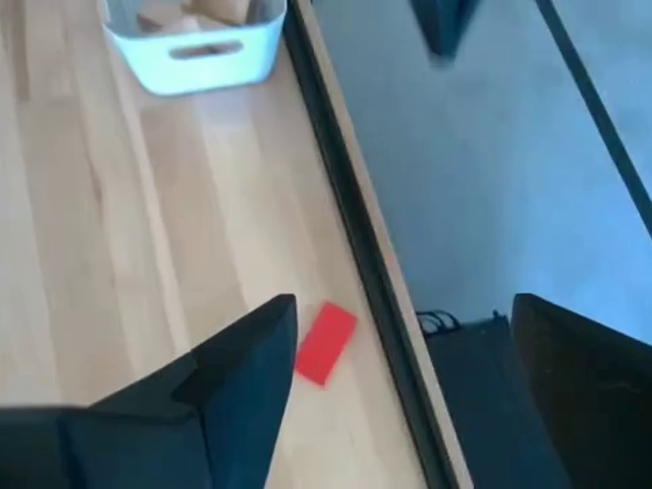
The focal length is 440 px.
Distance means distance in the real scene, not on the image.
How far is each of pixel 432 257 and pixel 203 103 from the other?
0.98 meters

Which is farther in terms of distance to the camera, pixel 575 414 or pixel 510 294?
pixel 510 294

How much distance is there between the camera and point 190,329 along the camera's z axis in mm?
358

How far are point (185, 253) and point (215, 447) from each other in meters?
0.32

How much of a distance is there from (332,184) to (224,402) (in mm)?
341

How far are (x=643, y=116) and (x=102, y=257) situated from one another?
1.85 m

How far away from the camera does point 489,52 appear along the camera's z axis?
4.972ft

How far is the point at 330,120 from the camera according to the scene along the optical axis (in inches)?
16.02

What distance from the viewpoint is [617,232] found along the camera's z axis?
1395 millimetres

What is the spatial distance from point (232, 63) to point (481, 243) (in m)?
1.10

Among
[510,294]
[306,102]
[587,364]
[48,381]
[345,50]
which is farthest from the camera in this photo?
[345,50]

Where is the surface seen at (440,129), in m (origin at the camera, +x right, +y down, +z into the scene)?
(0.370, -0.369, 1.398)

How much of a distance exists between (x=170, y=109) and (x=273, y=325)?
1.197ft

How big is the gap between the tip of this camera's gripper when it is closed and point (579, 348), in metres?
0.04

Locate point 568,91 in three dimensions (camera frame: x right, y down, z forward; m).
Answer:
(0.870, -0.549, 1.520)

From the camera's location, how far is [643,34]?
1654 mm

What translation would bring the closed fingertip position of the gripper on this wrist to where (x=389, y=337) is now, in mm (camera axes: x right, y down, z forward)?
(35, 59, 255)

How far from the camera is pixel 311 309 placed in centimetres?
37.4

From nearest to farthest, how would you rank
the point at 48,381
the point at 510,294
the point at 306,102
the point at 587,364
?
the point at 587,364 → the point at 48,381 → the point at 306,102 → the point at 510,294

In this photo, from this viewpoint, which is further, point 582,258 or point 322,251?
point 582,258

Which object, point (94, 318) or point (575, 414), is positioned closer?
point (575, 414)

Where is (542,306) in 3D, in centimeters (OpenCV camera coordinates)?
(4.7, 1.3, 9.2)

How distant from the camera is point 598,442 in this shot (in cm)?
7.1

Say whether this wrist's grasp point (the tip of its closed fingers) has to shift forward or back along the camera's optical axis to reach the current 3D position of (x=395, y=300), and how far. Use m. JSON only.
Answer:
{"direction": "forward", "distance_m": 0.257}

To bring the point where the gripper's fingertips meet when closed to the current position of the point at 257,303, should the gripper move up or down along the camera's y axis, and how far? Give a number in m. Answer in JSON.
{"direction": "down", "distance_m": 0.031}

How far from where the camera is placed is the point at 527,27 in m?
1.57

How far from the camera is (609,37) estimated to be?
5.321 ft
